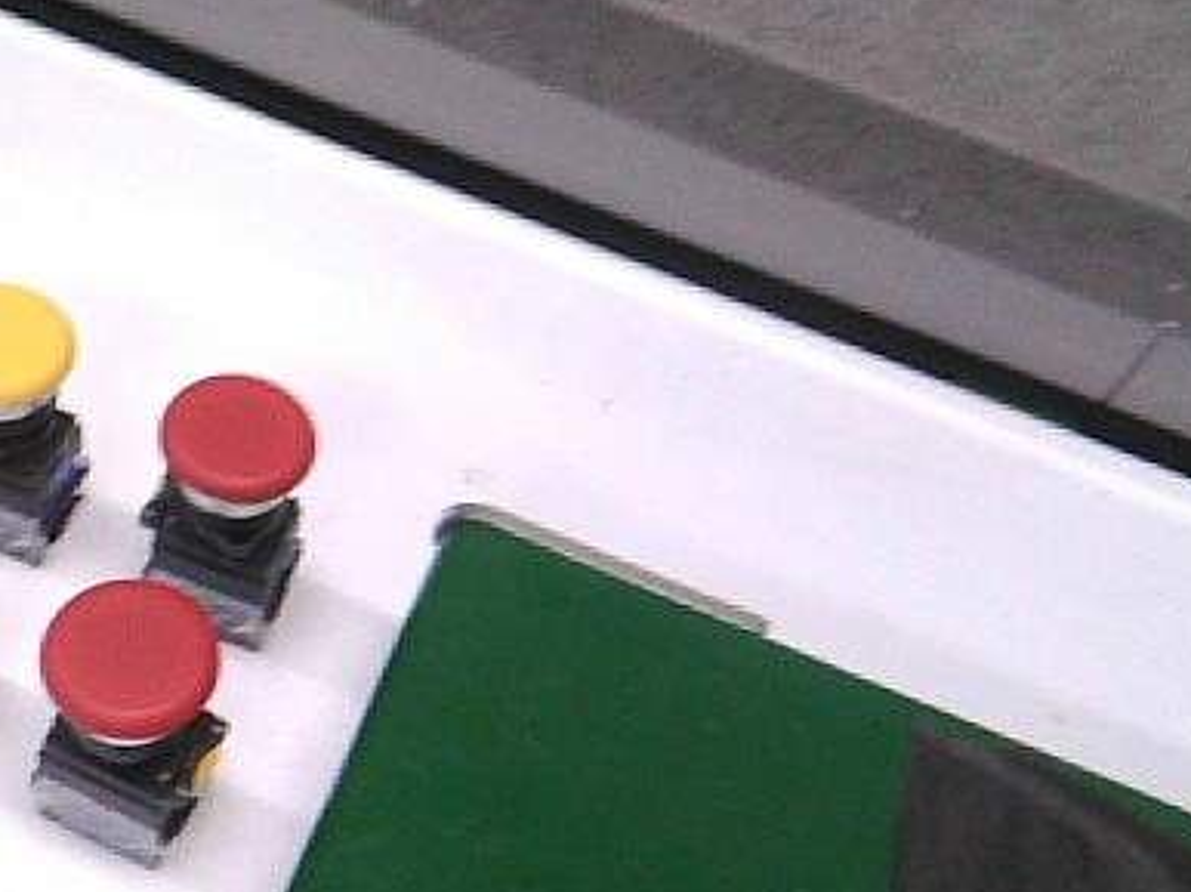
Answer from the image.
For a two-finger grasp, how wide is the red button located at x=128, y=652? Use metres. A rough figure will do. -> About 0.04 metres across.
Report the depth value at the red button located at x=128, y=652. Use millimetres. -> Roughly 321 millimetres from the viewpoint.
